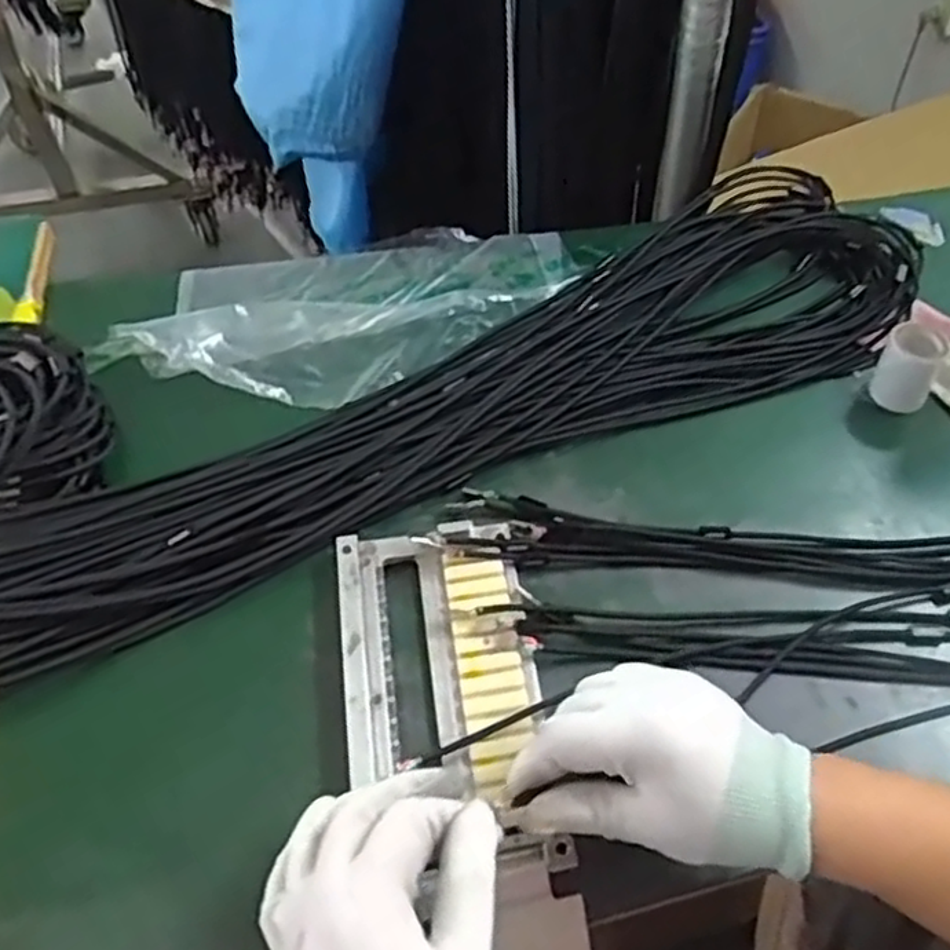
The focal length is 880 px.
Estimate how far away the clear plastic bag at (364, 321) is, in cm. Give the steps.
Edges: (84, 351), (556, 292)
Actual size ~ 33.8 cm
Size in the image = sqrt((556 - 84)**2 + (351 - 292)**2) = 476 px
Depth = focal length * actual size / size in the image = 880 * 33.8 / 476 = 62.5 cm
